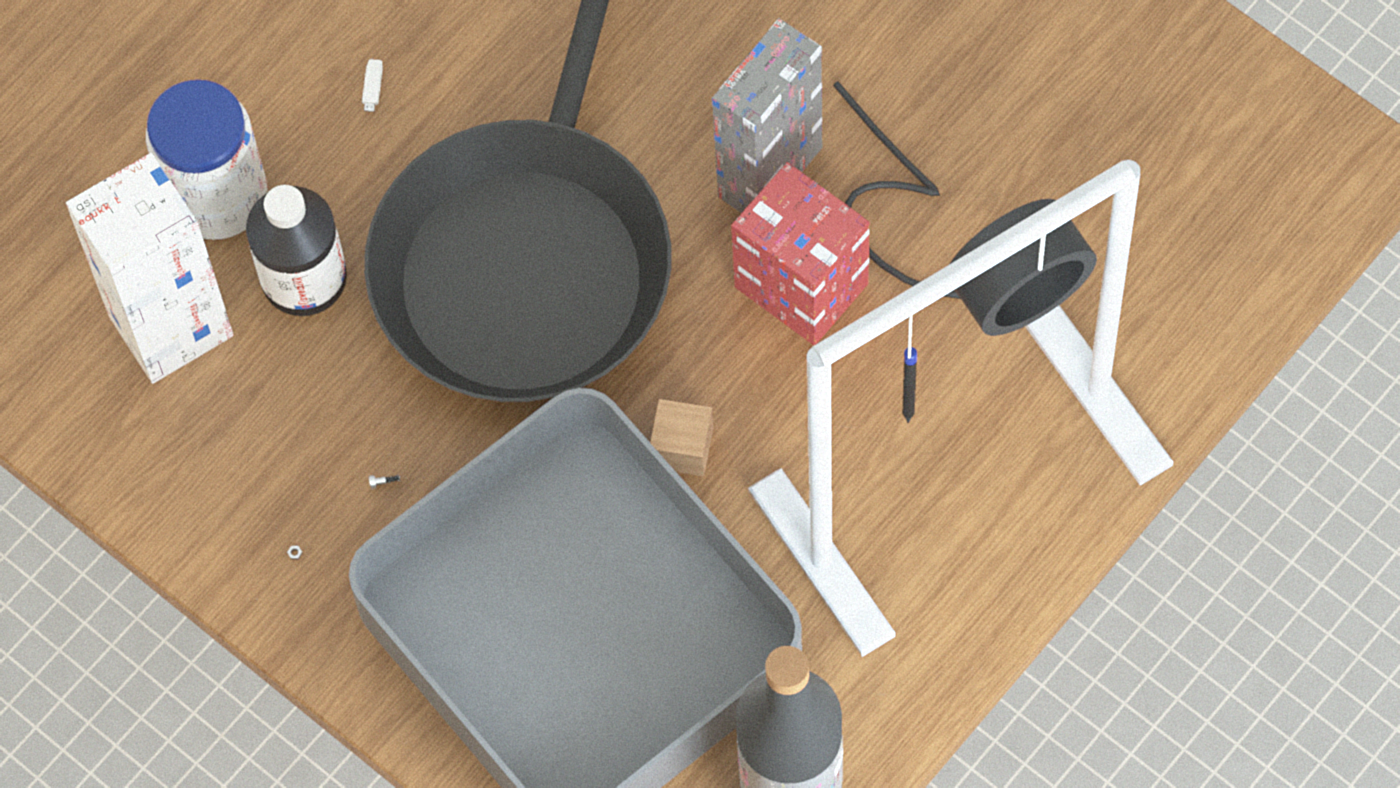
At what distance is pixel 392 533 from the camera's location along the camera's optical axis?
136.59 inches

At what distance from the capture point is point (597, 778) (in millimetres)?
3447

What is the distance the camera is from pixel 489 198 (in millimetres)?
3628

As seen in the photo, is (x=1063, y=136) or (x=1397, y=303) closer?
(x=1063, y=136)

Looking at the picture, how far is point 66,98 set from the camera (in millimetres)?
3677

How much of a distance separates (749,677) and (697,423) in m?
0.200

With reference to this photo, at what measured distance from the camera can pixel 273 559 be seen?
11.561 feet

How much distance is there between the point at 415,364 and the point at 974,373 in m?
0.434

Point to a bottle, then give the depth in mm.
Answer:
(789, 727), 3224 mm

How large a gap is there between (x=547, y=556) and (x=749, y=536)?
0.511 feet

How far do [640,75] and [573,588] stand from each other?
439 mm

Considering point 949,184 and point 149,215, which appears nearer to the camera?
point 149,215

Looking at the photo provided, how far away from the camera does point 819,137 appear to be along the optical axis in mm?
3616

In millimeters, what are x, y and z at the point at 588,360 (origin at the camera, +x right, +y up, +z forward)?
(-87, 26, 3574)

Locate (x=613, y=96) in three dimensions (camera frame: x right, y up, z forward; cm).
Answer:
(-6.9, 23.8, 366.3)

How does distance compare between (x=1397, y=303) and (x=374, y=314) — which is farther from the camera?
(x=1397, y=303)

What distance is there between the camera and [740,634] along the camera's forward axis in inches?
137.28

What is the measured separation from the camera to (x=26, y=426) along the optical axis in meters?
3.571
